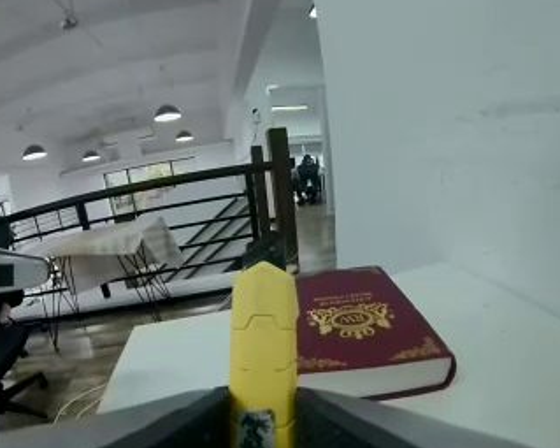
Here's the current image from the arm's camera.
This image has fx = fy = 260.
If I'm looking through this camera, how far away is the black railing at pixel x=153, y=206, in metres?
2.112
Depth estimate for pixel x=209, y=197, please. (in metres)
2.245
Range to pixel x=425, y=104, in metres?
0.506
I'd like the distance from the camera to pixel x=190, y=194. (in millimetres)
2247
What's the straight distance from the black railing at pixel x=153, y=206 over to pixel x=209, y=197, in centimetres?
48.5
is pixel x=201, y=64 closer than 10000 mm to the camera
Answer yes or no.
yes
